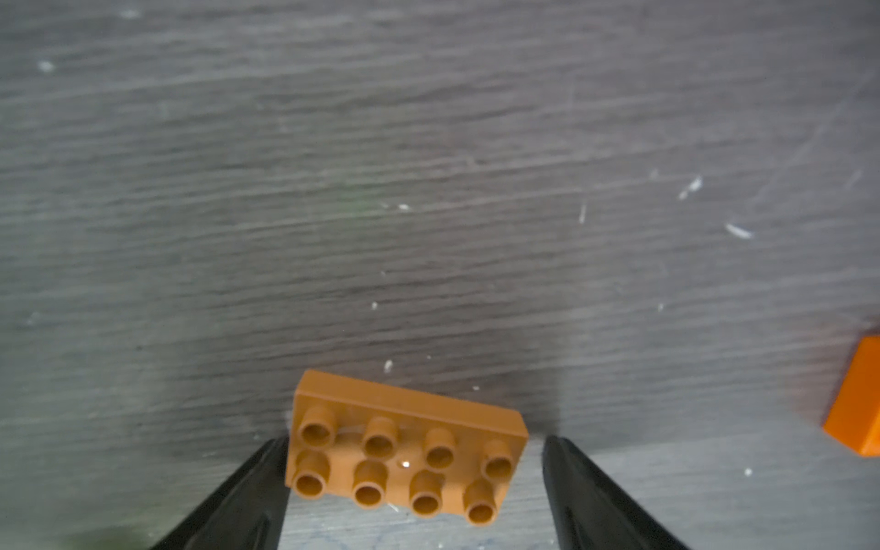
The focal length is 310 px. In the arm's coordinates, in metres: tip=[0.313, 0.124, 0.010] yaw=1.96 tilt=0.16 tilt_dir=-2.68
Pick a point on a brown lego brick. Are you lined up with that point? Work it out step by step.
Brown lego brick: pixel (423, 451)
Where the gripper would land: (430, 452)
Offset right in the image ≈ -0.001 m
Offset up in the image ≈ 0.012 m
Image right, in the arm's axes = (cos(yaw), sin(yaw)) = (cos(1.96), sin(1.96)) = (-0.379, 0.925)
Image up, in the arm's axes = (-sin(yaw), cos(yaw)) = (-0.925, -0.379)
Move = offset right × image right + offset up × image up = -0.001 × (-0.379, 0.925) + 0.012 × (-0.925, -0.379) = (-0.011, -0.005) m
Target = tip + move = (0.313, 0.124) + (-0.011, -0.005) = (0.302, 0.119) m
Distance to move = √((-0.011)² + (-0.005)²) = 0.012 m
Lined up (within 0.02 m)? 0.012 < 0.02, so yes
